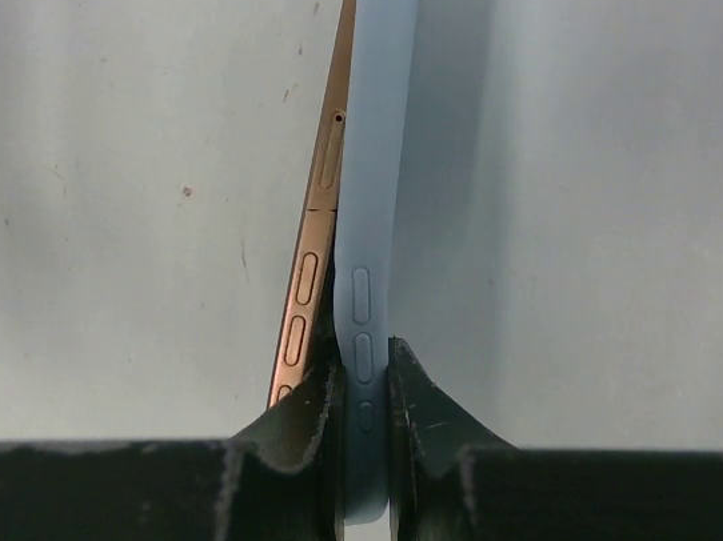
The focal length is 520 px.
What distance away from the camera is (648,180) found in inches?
5.96

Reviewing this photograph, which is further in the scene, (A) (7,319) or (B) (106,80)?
(A) (7,319)

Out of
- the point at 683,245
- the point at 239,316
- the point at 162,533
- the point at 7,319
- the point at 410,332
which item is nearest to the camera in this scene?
the point at 162,533

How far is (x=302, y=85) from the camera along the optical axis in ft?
0.605

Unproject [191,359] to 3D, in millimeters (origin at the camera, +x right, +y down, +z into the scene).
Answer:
(-69, 36, 210)

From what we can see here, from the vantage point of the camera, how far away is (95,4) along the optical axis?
0.210 meters

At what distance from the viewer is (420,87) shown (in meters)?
0.171

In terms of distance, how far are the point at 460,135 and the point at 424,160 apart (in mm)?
14

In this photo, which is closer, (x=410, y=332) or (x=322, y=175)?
(x=322, y=175)

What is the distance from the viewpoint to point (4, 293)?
0.241 m

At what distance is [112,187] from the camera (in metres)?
0.215

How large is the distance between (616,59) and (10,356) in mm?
276

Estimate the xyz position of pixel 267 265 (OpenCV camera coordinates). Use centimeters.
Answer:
(-3.5, -0.2, 19.5)

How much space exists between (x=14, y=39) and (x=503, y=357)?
237mm

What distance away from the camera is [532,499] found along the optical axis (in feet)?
0.105

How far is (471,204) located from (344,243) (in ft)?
0.257

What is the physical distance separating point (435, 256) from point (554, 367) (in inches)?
2.06

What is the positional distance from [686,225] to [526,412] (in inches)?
2.94

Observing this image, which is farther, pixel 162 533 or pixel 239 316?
pixel 239 316

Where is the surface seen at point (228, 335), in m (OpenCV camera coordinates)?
(-0.052, 0.025, 0.203)

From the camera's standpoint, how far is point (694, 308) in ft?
0.492

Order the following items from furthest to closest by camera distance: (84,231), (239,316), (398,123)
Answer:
(84,231), (239,316), (398,123)

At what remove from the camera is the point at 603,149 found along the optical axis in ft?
0.508
